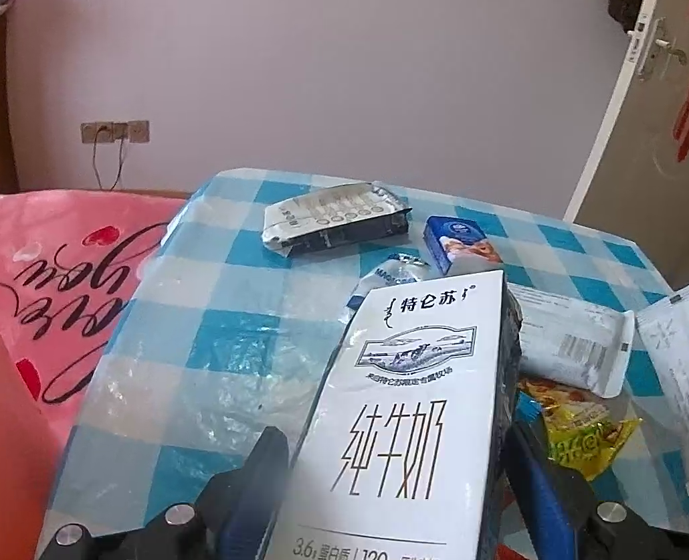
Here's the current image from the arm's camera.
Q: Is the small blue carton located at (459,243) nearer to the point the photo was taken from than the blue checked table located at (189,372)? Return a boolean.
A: False
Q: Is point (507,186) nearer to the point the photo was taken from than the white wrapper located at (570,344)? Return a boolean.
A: False
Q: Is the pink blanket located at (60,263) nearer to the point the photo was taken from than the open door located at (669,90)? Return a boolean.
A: True
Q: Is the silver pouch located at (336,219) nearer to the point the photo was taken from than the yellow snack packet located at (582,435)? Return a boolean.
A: False
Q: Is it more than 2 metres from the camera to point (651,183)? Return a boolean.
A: False
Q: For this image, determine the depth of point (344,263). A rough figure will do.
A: 36 centimetres.
